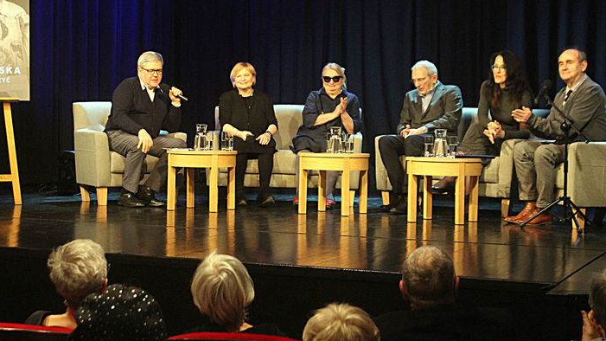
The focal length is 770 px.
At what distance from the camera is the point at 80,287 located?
2.38m

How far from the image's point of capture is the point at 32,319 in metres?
2.36

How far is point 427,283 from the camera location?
7.96 feet

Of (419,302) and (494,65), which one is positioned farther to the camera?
(494,65)

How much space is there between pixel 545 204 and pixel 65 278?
153 inches

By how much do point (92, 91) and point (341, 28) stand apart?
272 cm

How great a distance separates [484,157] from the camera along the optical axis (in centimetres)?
520

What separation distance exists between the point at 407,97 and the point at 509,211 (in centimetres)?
130

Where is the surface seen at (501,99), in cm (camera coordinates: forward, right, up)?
(596, 153, 54)

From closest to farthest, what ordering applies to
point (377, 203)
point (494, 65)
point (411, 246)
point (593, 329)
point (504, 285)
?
1. point (593, 329)
2. point (504, 285)
3. point (411, 246)
4. point (494, 65)
5. point (377, 203)

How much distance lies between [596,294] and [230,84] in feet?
22.8

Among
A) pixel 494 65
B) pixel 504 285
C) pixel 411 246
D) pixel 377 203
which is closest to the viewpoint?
pixel 504 285

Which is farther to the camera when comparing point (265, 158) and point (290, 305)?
point (265, 158)

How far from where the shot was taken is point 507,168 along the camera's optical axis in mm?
5955

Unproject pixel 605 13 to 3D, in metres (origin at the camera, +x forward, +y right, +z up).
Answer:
(7.01, 2.73, 1.42)

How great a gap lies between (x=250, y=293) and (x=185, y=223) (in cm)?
296

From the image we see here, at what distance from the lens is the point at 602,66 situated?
7000 mm

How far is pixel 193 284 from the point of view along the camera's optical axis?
2266 millimetres

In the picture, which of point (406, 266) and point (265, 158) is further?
point (265, 158)

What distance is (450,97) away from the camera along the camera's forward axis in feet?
20.8

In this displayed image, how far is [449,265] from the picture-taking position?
245 centimetres

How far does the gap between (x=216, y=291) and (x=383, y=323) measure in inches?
21.0

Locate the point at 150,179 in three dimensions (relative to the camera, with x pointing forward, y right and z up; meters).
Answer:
(6.37, -1.26, -0.08)
